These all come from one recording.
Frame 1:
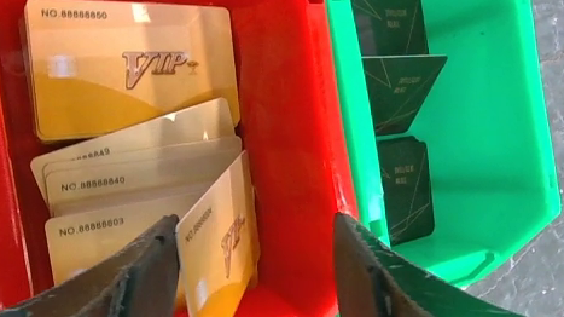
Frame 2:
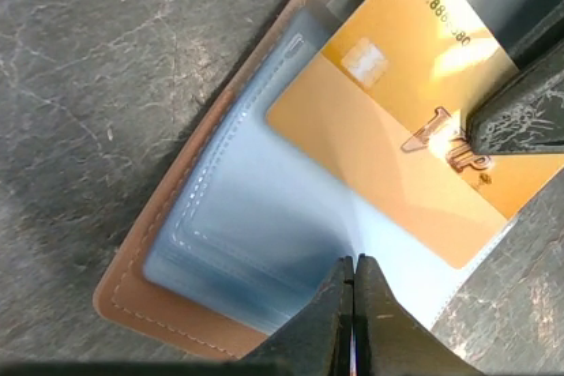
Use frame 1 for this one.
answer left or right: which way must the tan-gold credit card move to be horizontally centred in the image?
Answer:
Right.
